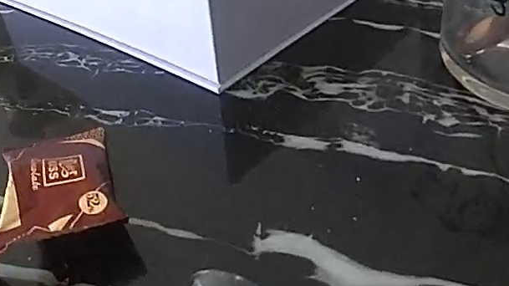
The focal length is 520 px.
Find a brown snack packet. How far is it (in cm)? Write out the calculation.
Pixel: (57, 189)
Opposite edges: (3, 199), (109, 174)
Size in pixels = √((109 - 3)² + (199 - 174)²) = 109 px
Real size ≈ 3.8 cm
Depth = focal length · real size / size in pixels = 520 · 3.8 / 109 = 18.1 cm
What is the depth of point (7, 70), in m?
0.25
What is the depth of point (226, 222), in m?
0.17
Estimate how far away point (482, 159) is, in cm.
17.4
